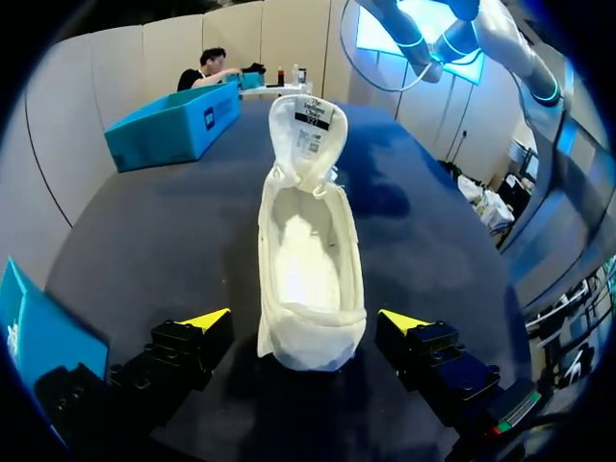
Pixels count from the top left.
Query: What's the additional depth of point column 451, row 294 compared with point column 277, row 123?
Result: ~5.6 centimeters
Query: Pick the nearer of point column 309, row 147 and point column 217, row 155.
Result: Point column 309, row 147
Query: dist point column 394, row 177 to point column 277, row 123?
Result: ~31.3 centimeters
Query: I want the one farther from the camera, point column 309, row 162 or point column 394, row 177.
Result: Point column 394, row 177
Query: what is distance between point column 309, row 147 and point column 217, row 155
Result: ~32.2 centimeters
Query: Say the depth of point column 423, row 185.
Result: ~38.6 centimeters
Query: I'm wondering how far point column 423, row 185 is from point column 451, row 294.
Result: ~26.0 centimeters
